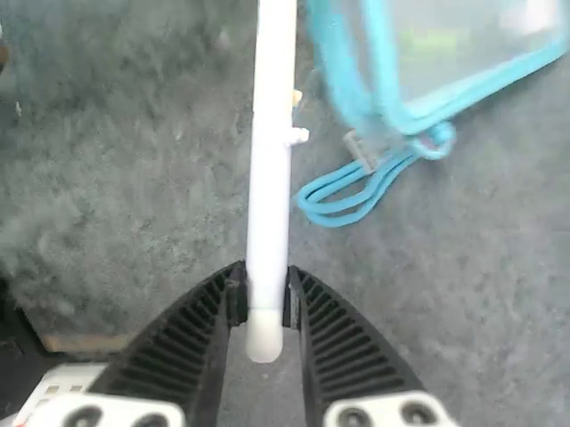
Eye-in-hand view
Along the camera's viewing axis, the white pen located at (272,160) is 134 mm out.
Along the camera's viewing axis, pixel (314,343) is 99 mm out.
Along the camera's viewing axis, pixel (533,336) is 281 mm out.
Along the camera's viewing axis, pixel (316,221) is 244 mm out.
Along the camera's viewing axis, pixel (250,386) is 240 mm out.
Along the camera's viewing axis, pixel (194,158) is 229 mm out.
